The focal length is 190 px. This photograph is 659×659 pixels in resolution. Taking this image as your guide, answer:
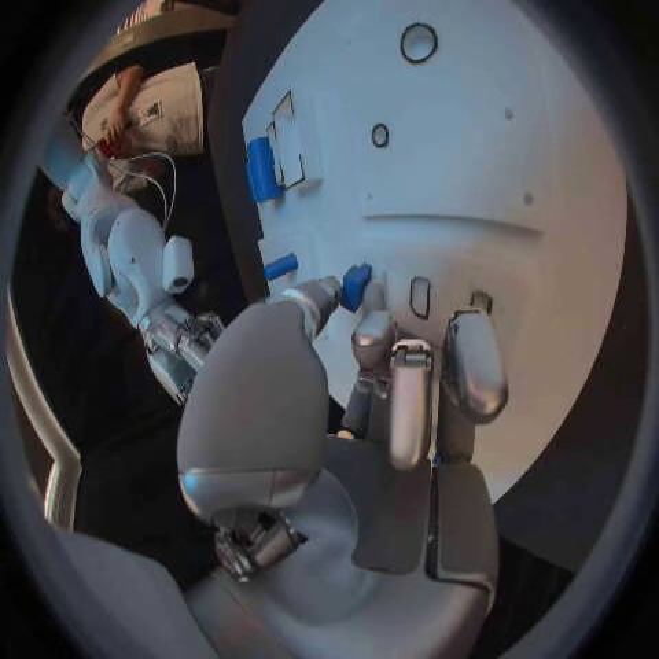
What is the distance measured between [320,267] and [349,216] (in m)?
0.060

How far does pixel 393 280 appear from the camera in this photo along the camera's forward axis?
0.405 feet

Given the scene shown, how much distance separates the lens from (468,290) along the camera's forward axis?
0.274 feet

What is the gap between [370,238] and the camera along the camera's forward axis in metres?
0.127

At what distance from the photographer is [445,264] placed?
0.090 m

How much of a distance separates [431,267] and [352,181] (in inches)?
2.99

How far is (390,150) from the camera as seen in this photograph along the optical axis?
0.085m

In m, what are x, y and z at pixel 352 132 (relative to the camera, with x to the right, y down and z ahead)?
(0.014, -0.107, 0.099)

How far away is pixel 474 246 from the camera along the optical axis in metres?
0.074

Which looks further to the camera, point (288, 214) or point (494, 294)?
point (288, 214)

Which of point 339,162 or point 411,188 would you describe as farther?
point 339,162

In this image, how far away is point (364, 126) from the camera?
0.296 ft

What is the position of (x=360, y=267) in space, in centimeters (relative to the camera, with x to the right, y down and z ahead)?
(2.2, -3.8, 13.8)

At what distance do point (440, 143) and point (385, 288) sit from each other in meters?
0.085

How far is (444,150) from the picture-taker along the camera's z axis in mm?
64

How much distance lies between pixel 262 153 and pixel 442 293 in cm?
20.6

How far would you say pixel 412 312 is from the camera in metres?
0.119

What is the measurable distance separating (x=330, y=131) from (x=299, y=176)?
0.039m

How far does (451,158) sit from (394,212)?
0.042 metres

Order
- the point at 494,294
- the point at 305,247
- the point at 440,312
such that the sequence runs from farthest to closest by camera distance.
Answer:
the point at 305,247 → the point at 440,312 → the point at 494,294

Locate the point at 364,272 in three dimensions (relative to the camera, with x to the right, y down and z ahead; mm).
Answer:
(24, -33, 133)

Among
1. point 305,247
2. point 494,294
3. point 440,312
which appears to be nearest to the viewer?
point 494,294

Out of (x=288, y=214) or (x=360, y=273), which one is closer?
(x=360, y=273)
